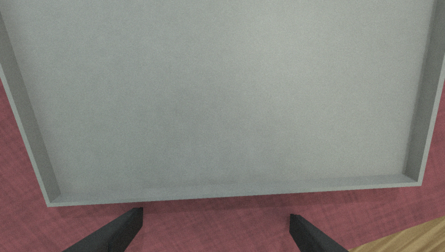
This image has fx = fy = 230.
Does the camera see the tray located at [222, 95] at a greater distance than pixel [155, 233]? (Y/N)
N
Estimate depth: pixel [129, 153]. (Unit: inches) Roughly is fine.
~5 inches
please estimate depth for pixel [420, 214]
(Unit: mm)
~136 millimetres
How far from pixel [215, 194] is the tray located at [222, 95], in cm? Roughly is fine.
~5 centimetres
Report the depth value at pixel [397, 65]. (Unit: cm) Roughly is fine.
~11 centimetres
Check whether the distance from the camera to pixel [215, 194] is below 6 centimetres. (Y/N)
N
